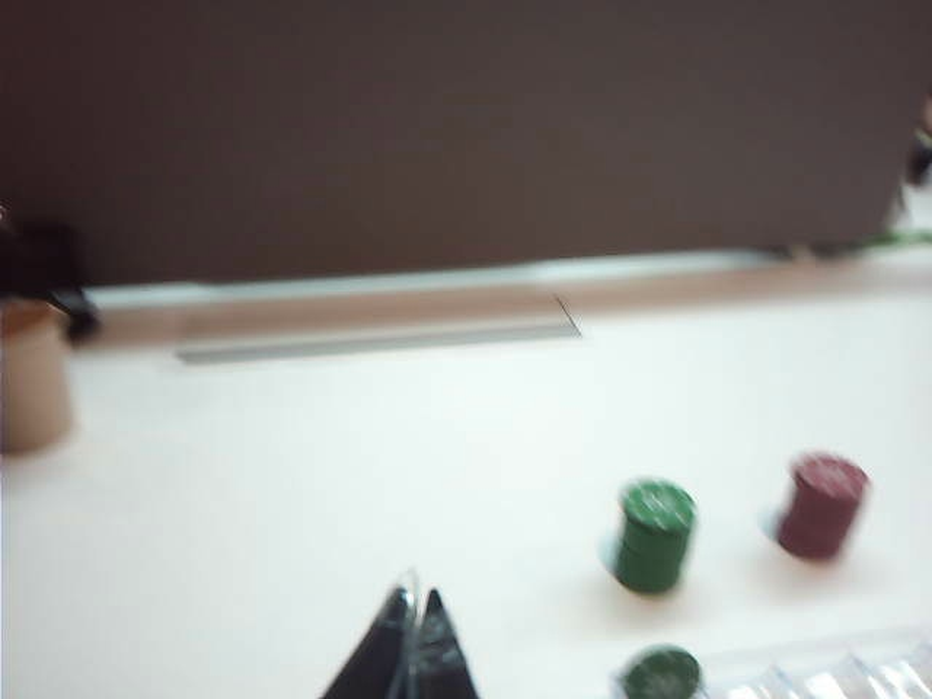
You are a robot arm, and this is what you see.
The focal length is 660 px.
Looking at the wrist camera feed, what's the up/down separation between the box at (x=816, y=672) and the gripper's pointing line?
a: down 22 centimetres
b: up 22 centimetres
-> a
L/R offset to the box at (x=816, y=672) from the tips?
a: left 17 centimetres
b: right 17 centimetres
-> b
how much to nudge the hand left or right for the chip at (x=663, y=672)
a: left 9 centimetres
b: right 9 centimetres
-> b
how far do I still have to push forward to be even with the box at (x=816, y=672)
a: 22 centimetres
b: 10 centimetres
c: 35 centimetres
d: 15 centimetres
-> d
